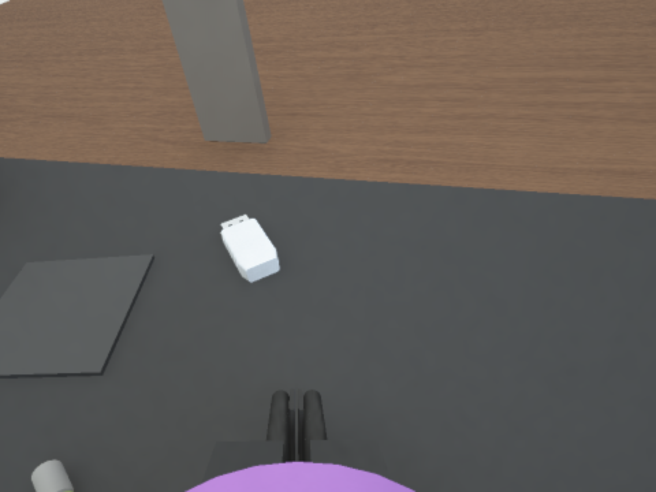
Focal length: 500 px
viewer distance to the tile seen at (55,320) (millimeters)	220
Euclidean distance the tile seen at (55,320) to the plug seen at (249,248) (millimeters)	94
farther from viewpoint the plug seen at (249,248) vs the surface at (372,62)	surface at (372,62)
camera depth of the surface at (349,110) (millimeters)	2058
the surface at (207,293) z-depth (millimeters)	226
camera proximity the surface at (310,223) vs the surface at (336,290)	surface at (336,290)
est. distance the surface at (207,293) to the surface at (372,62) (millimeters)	2396
